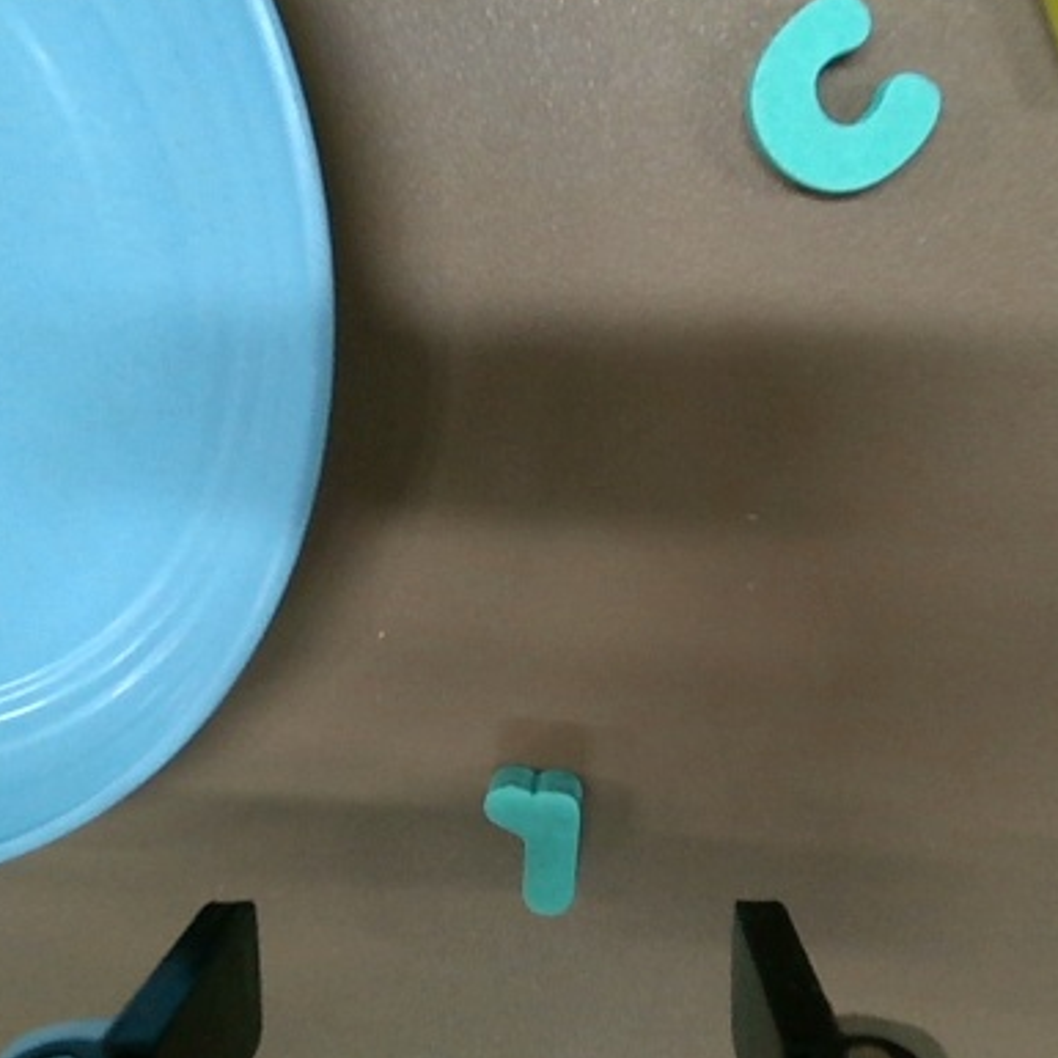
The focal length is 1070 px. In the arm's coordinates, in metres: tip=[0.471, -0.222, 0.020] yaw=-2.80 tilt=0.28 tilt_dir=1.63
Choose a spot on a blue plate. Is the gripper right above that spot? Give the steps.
Blue plate: at (199, 699)
Going straight down, the gripper lands at: (511, 853)
Gap right in the image ≈ -0.042 m
Gap up in the image ≈ 0.041 m
Image right, in the arm's axes = (cos(yaw), sin(yaw)) = (cos(-2.80), sin(-2.80)) = (-0.942, -0.335)
Image up, in the arm's axes = (-sin(yaw), cos(yaw)) = (0.335, -0.942)
Move = gap right × image right + gap up × image up = -0.042 × (-0.942, -0.335) + 0.041 × (0.335, -0.942) = (0.053, -0.025) m
New position = tip + move = (0.471, -0.222) + (0.053, -0.025) = (0.524, -0.247) m
Length of the move = √(0.053² + (-0.025)²) = 0.059 m
Lined up (within 0.02 m)? 0.059 ≥ 0.02, so no
